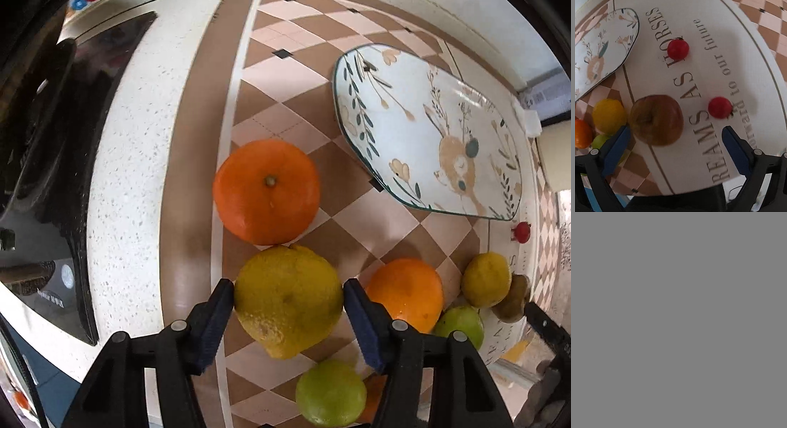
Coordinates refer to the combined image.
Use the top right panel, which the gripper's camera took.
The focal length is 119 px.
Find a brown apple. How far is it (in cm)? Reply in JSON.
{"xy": [657, 119], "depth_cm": 12.1}
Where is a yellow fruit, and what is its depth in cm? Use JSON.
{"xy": [609, 115], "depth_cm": 14.8}
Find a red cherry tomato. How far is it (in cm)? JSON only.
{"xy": [719, 107], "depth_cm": 13.7}
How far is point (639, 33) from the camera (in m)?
0.198
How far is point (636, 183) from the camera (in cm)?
17.4
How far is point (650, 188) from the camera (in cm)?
16.7
